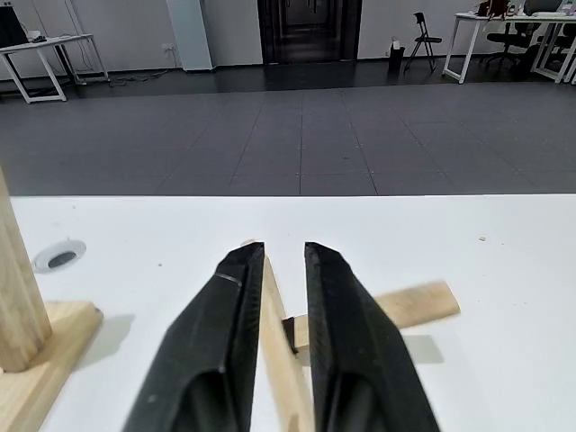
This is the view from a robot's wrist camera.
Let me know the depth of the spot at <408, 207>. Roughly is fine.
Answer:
38cm
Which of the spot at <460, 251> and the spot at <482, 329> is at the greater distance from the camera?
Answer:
the spot at <460, 251>
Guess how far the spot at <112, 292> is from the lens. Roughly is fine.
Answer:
29cm
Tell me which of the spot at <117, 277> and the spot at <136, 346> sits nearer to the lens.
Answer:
the spot at <136, 346>
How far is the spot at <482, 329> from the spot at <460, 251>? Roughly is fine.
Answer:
10cm
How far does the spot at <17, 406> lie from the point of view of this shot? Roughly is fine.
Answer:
18cm
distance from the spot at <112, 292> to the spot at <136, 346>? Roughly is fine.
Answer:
8cm
